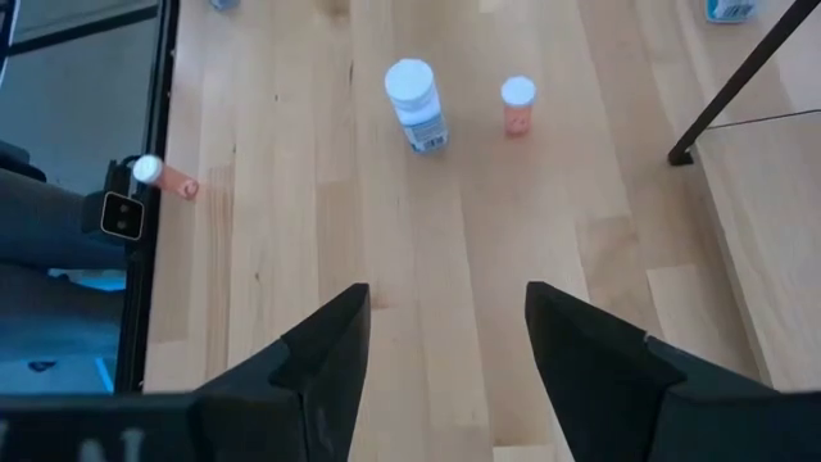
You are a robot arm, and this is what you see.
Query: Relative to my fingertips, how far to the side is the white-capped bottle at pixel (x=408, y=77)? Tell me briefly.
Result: Roughly 13mm to the left.
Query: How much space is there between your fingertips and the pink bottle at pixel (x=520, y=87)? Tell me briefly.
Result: approx 272mm
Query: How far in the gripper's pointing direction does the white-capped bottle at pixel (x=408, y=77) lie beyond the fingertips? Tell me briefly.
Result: Around 259mm forward.
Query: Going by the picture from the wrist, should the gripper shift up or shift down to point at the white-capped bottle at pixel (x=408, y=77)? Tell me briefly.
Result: Up.
